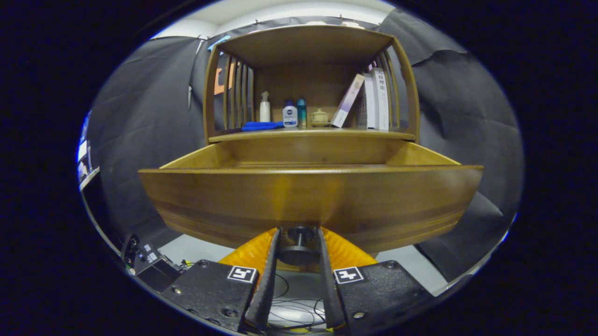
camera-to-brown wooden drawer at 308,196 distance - 14.0 centimeters
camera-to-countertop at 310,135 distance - 32.1 centimeters
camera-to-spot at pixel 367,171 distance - 13.1 centimeters
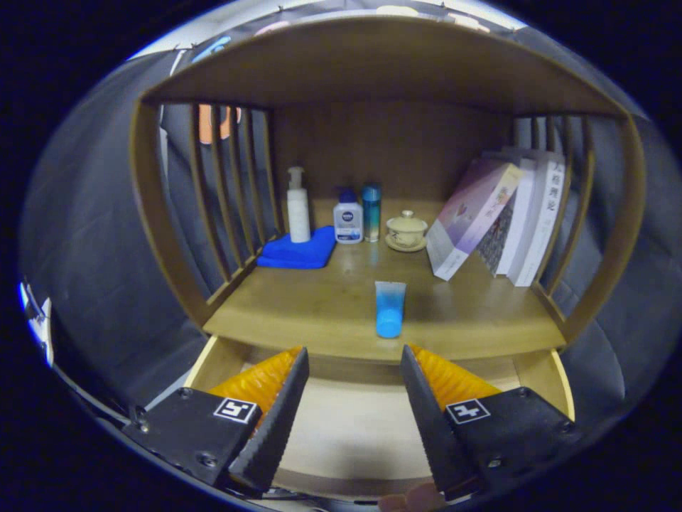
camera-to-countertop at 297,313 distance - 31.3 centimeters
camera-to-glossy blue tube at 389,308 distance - 27.1 centimeters
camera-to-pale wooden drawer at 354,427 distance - 23.3 centimeters
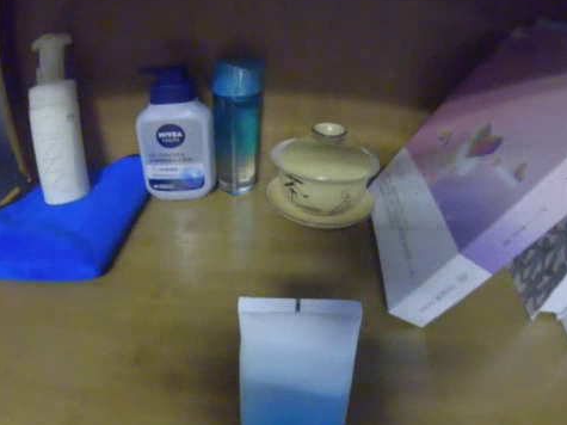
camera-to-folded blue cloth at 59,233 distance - 25.5 centimeters
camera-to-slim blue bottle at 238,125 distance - 30.8 centimeters
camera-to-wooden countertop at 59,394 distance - 16.4 centimeters
